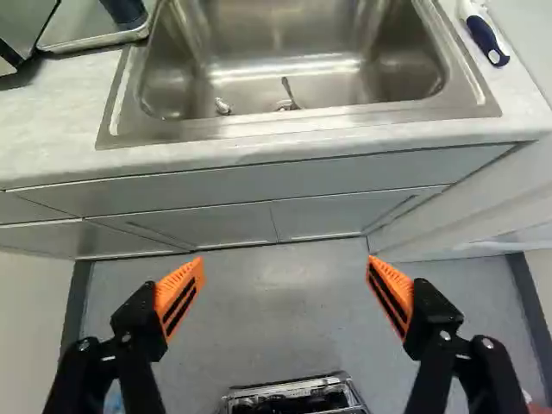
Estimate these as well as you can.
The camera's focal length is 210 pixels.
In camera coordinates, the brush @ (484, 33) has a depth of 34 cm.
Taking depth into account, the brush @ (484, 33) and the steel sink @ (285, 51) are 45 cm apart.
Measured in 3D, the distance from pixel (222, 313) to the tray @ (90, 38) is 105 cm.
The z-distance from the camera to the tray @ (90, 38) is 38 cm.
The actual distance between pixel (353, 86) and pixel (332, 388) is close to 111 cm.
